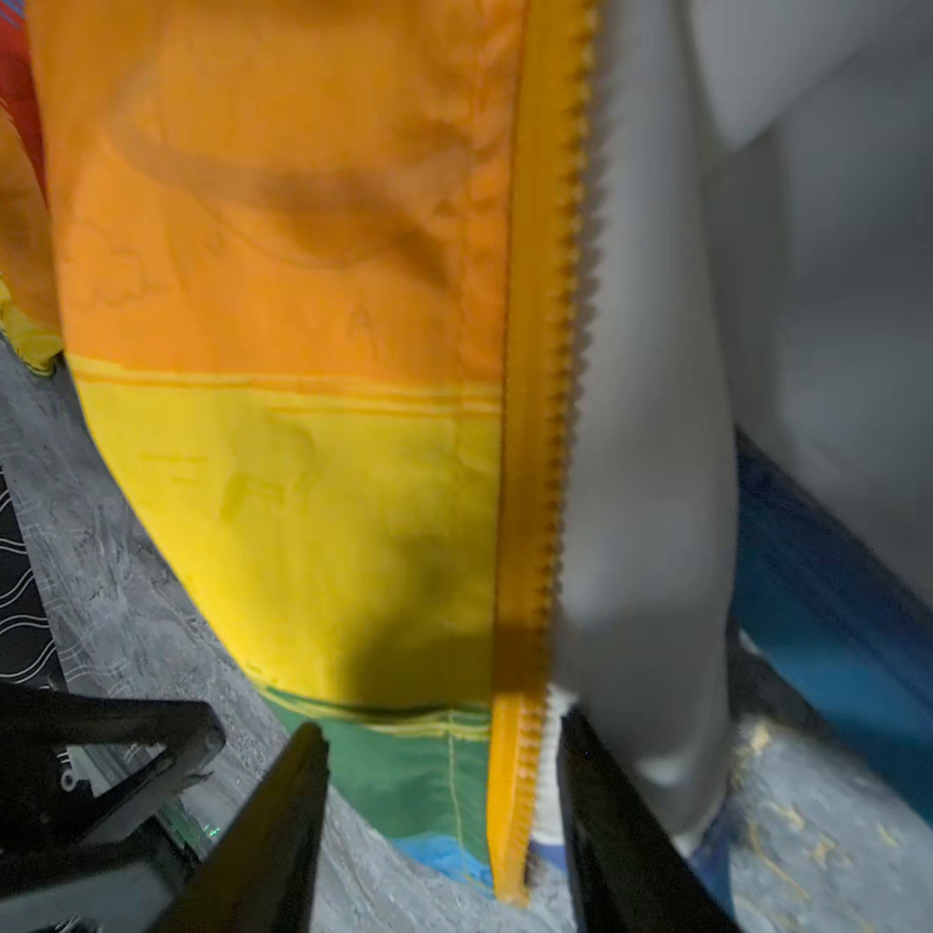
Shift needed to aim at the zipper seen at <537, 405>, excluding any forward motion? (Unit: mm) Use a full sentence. Aligning the claw with the zipper seen at <537, 405> in the tool frame takes 15 mm to the right and 59 mm up.
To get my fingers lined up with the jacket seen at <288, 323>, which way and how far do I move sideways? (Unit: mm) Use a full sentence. I need to move sideways to line up with the jacket seen at <288, 323>, and the move is 22 mm to the left.
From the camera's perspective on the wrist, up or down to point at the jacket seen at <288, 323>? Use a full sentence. Judging by the wrist camera, the tool tip reaches alignment with the jacket seen at <288, 323> by moving up.
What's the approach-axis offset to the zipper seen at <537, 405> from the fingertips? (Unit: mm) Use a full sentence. Projected onto the approach axis, the distance from the fingertips to the zipper seen at <537, 405> comes to 9 mm.
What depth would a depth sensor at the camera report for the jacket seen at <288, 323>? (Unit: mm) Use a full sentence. From the look of it, the jacket seen at <288, 323> is 80 mm from the camera.
